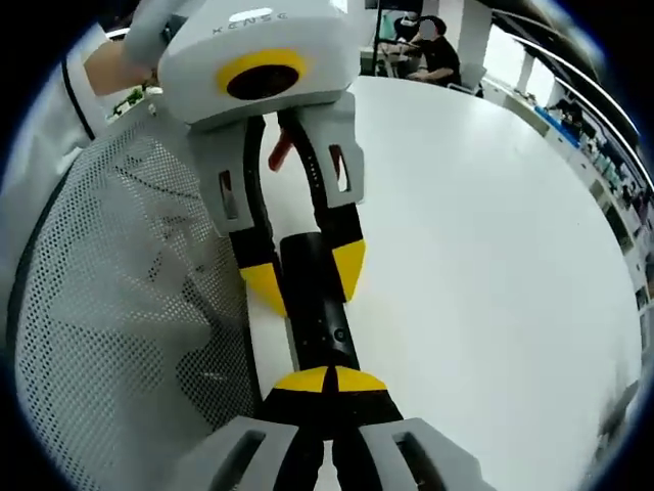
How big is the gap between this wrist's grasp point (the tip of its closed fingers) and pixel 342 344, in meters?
0.006

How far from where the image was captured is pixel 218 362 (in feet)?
0.542

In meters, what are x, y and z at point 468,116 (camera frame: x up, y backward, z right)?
(0.380, -0.372, 0.362)

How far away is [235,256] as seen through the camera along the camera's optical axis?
12.0 cm

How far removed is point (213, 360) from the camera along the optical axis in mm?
163

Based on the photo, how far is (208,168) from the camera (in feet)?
0.309

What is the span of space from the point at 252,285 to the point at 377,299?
9.1cm

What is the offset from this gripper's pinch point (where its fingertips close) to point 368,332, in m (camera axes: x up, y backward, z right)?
(0.005, -0.020, 0.017)

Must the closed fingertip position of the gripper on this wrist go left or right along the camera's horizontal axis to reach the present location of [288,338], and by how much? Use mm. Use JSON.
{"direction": "left", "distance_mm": 40}

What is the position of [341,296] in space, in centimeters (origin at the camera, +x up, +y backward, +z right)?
(-2.3, -15.1, 0.9)

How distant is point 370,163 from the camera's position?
0.240 metres

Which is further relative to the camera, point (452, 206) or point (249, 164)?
point (452, 206)

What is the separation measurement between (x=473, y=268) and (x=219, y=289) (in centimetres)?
24.4

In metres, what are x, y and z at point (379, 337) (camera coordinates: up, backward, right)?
(-0.053, -0.146, 0.037)

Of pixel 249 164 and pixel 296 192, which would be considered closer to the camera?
pixel 249 164

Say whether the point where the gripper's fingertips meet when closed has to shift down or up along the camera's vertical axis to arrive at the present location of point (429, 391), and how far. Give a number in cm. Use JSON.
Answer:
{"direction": "down", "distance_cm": 3.7}

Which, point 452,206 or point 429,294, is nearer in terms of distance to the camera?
point 429,294

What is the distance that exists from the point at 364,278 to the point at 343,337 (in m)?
0.052

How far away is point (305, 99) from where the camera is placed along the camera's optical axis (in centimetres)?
7.9

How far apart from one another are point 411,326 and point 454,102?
66.3 centimetres

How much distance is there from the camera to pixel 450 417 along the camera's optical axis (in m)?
0.110

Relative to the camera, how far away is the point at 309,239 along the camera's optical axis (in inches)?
6.56

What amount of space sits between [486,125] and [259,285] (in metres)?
0.633

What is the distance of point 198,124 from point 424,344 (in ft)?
0.633

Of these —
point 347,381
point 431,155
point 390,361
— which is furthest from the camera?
point 431,155

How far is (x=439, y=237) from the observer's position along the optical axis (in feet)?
0.609

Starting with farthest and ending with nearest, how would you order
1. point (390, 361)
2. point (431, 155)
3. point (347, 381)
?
point (431, 155) > point (390, 361) > point (347, 381)
